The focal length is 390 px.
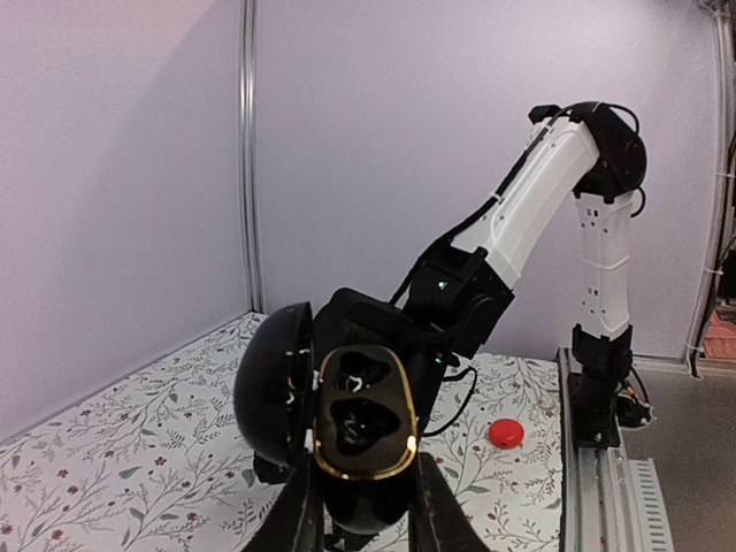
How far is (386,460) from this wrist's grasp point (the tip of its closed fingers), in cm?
2.2

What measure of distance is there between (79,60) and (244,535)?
2.353ft

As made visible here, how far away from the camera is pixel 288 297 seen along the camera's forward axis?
37.83 inches

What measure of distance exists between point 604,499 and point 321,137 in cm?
82.0

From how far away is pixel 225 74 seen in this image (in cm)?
78.8

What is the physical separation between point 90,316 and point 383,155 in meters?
0.636

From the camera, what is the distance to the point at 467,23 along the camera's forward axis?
2.087 ft

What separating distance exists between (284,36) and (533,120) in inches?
26.36

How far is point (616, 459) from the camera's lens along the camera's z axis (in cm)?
39.8

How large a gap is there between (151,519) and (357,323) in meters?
0.325

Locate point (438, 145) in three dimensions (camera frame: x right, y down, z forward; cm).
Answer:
(14.4, -24.3, 72.5)

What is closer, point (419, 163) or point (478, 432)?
point (478, 432)

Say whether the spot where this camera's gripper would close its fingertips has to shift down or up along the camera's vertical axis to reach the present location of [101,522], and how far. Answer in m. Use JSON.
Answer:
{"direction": "down", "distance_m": 0.224}

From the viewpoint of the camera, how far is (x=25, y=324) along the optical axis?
0.441 metres

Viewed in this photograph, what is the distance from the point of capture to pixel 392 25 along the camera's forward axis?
0.693 m

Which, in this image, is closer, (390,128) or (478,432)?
(478,432)

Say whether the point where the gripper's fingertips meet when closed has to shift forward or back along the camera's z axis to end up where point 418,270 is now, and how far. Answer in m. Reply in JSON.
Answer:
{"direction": "forward", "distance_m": 0.266}

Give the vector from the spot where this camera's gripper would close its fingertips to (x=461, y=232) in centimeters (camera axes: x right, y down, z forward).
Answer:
(8.9, -8.6, 25.7)

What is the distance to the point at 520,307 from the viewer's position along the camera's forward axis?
743 millimetres

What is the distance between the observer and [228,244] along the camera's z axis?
0.885m

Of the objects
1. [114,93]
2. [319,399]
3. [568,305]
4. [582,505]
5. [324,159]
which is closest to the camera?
[319,399]

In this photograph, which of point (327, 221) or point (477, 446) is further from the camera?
point (327, 221)

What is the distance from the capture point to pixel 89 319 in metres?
0.555

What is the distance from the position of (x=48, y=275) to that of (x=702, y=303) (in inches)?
45.48

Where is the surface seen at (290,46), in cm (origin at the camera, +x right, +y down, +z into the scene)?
(-17.1, -51.5, 79.1)

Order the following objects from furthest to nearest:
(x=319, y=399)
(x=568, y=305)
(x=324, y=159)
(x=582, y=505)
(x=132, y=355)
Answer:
(x=324, y=159), (x=568, y=305), (x=132, y=355), (x=582, y=505), (x=319, y=399)

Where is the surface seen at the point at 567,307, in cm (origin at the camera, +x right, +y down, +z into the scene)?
(40.1, 7.3, 70.4)
